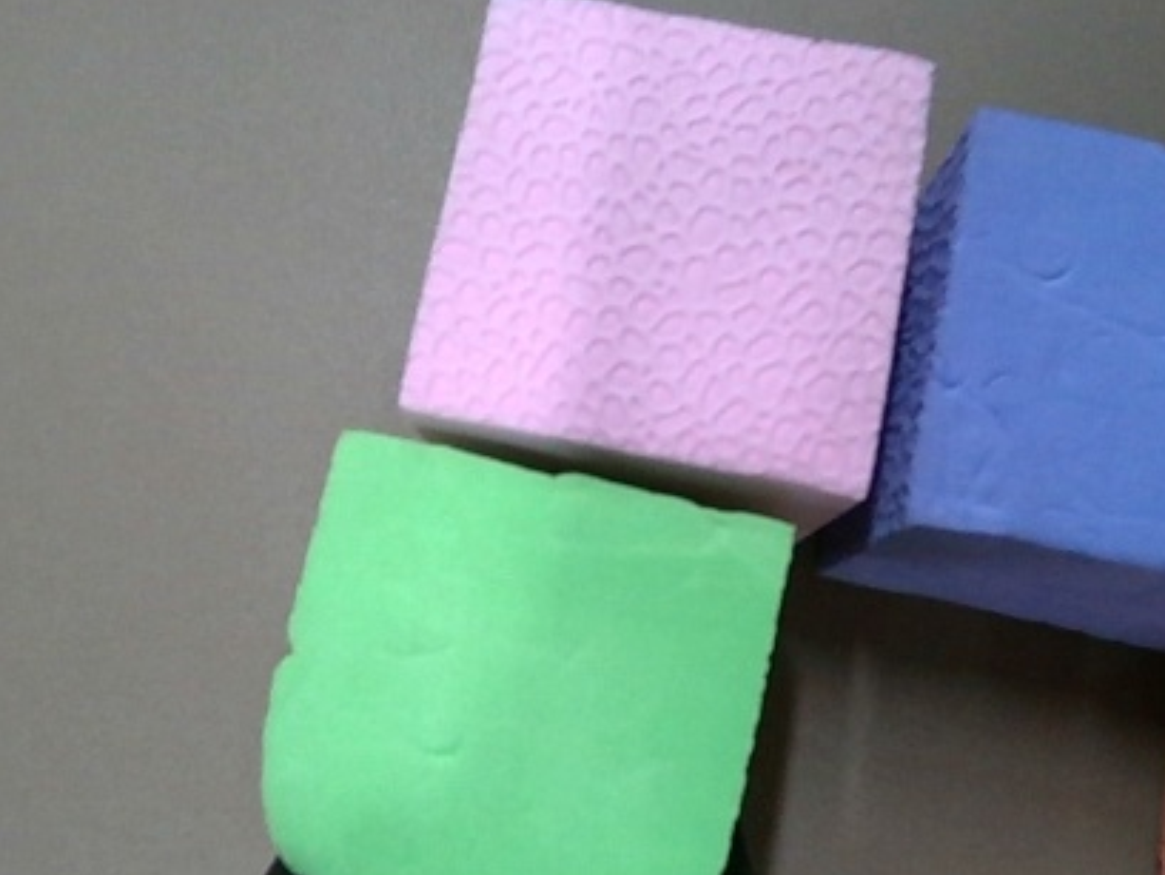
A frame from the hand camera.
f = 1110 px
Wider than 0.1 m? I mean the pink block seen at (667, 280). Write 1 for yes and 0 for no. 0
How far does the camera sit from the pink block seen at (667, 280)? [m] 0.139 m
